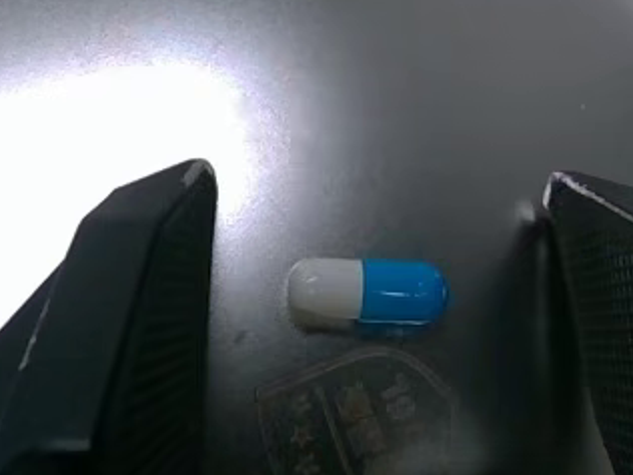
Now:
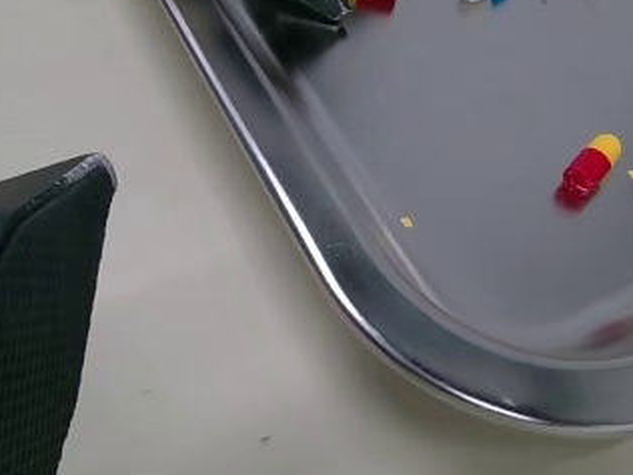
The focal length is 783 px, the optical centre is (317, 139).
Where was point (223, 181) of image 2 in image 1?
out of view
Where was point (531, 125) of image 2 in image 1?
out of view
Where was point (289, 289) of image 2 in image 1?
out of view
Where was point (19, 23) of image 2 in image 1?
out of view
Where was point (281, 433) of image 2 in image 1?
out of view
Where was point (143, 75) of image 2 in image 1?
out of view
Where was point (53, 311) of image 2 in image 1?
on the gripper
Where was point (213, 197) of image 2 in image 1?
out of view
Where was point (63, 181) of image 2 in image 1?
on the gripper
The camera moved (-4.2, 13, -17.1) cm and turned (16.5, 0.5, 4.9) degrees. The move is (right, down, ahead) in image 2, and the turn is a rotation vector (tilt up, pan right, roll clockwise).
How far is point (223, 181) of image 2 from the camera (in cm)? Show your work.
Same point in image 1: out of view, so can't triangulate
Depth ≈ 17.2 cm
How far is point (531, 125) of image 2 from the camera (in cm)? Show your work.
Same point in image 1: out of view, so can't triangulate
Depth ≈ 19.4 cm
